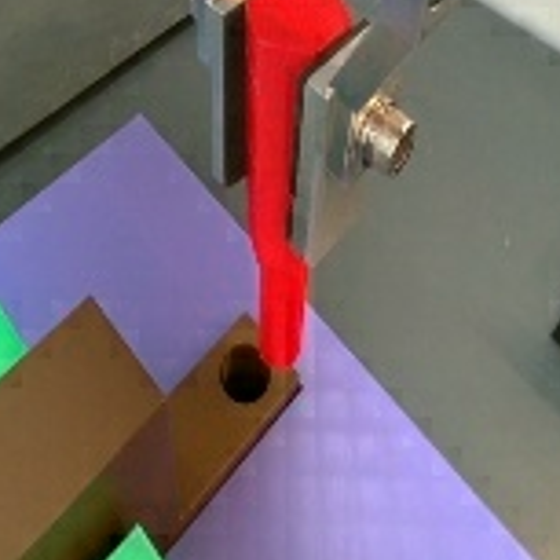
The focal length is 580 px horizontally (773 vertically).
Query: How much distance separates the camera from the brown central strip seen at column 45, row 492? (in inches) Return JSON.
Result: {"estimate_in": 4.7}
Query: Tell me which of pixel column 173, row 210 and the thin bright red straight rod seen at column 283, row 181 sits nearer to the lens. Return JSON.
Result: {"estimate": "thin bright red straight rod seen at column 283, row 181"}
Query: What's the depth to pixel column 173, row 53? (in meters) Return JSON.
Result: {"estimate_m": 0.384}
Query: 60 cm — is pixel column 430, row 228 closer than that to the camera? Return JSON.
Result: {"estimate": true}
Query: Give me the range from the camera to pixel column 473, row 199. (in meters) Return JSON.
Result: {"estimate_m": 0.353}
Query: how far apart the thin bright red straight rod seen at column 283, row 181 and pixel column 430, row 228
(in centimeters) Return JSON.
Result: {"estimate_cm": 21.6}
